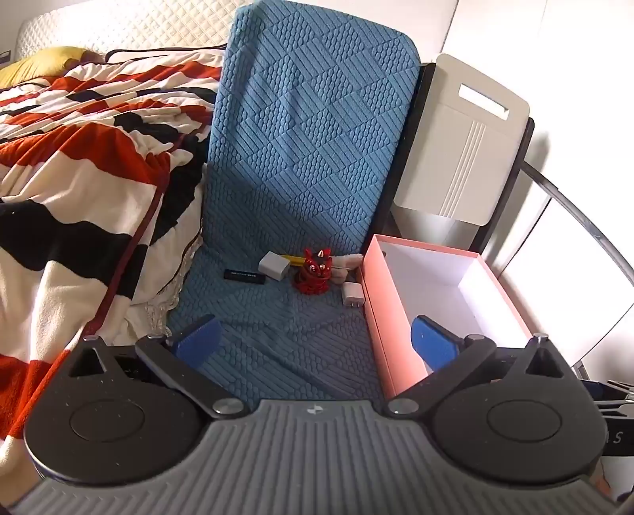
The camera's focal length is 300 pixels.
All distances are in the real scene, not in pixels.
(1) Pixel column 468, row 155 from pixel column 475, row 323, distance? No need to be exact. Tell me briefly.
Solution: Around 40 cm.
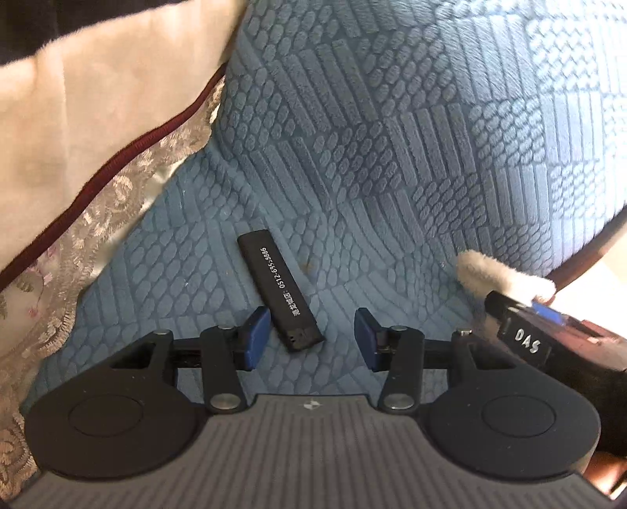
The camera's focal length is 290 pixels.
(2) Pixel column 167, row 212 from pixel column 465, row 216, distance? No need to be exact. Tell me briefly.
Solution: Around 24 cm.
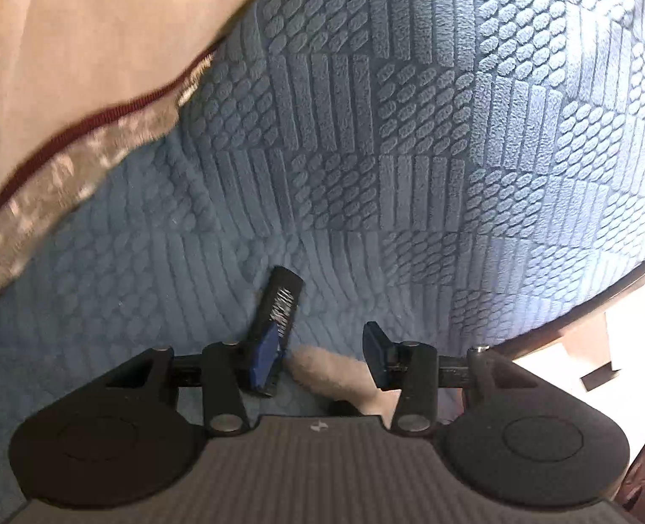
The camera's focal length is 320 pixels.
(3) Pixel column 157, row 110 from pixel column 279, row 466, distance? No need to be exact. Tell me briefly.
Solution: Around 18 cm.
